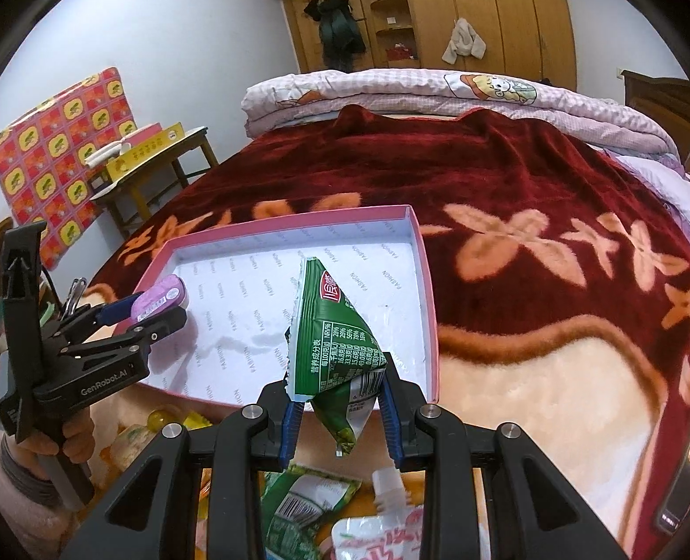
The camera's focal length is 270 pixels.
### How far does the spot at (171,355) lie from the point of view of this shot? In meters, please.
Maybe 0.20 m.

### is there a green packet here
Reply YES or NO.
YES.

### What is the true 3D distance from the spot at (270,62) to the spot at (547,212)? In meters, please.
I'd say 3.00 m.

